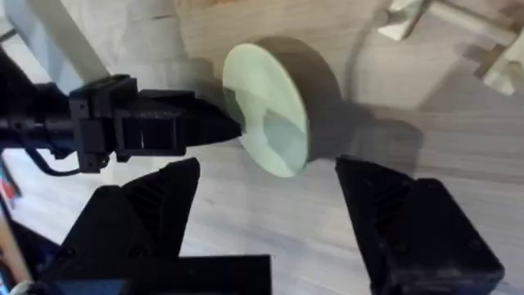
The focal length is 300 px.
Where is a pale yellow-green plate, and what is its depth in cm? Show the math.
Position in the image: (264, 103)
Edges: (240, 45), (294, 174)
Size in the image = √((294 − 240)² + (174 − 45)²) = 140 px
Physical size ≈ 11.5 cm
Depth = focal length × physical size / size in the image = 300 × 11.5 / 140 = 24.6 cm
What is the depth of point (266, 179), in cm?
30.5
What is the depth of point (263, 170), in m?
0.30
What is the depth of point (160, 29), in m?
0.31
